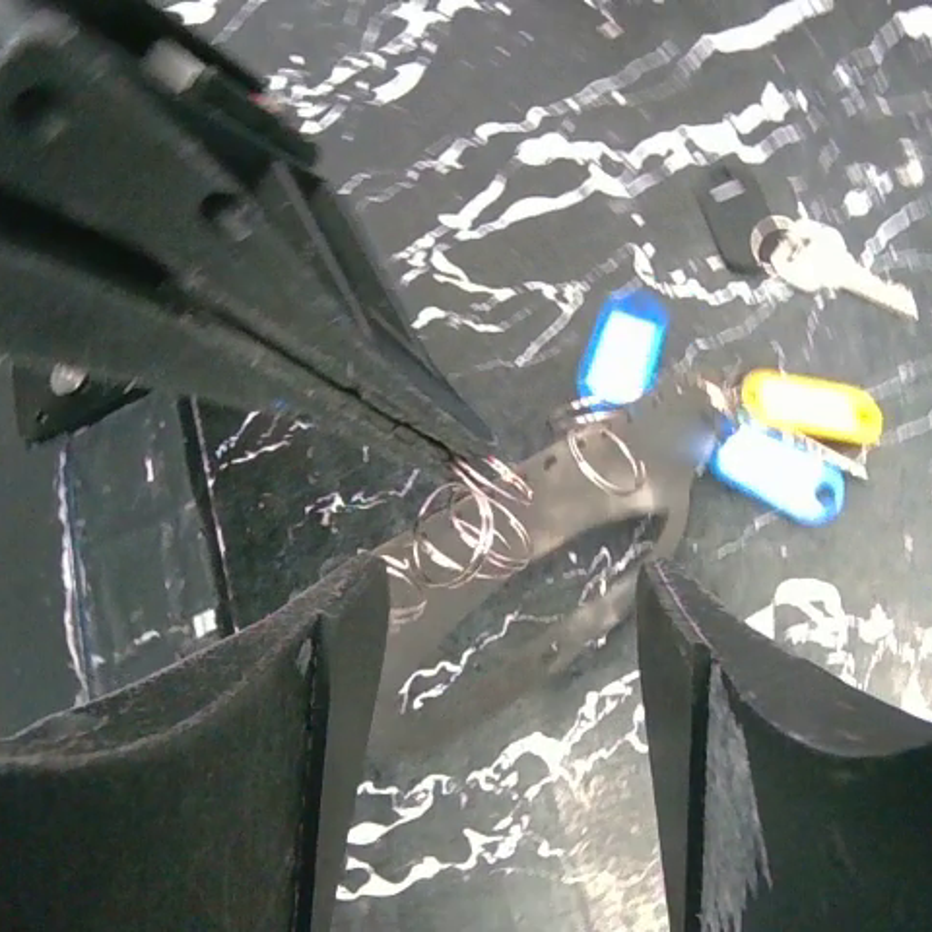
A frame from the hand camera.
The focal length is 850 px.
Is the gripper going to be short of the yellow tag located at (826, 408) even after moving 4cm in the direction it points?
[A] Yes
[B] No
[A] Yes
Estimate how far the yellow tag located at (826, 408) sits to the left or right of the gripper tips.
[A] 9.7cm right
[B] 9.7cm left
[A] 9.7cm right
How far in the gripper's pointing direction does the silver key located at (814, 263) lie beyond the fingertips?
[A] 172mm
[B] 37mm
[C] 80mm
[A] 172mm
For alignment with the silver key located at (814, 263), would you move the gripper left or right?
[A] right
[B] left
[A] right
